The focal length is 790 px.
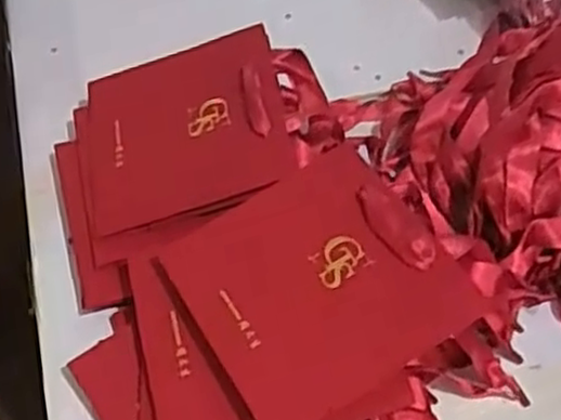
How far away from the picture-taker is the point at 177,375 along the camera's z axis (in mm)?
450

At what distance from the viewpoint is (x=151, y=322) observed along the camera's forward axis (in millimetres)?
472

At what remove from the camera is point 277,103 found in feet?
1.727

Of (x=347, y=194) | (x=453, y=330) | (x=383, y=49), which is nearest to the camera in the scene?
(x=453, y=330)

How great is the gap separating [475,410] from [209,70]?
0.292m

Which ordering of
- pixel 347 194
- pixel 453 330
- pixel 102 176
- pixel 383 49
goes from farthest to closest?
pixel 383 49
pixel 102 176
pixel 347 194
pixel 453 330

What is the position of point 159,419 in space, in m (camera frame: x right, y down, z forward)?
(-0.069, 0.120, 0.445)

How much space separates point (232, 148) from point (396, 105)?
0.511ft

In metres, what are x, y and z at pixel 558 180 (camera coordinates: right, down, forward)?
(0.177, -0.019, 0.503)

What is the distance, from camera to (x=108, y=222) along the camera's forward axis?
518 millimetres

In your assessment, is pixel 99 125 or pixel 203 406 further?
pixel 99 125

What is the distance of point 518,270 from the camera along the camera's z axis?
0.497m

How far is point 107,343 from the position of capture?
0.475 metres

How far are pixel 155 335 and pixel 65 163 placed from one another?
0.552ft

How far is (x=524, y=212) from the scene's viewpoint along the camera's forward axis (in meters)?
0.513

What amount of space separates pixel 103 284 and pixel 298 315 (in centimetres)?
14.0

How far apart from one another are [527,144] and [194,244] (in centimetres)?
22.6

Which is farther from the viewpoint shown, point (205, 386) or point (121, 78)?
point (121, 78)

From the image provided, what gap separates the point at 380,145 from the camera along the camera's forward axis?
1.945 ft

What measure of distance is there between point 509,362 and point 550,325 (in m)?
0.043

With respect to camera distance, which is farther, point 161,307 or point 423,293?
point 161,307

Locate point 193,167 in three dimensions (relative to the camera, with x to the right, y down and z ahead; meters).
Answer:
(-0.058, -0.028, 0.525)

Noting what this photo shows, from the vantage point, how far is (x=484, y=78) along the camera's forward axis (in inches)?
22.29
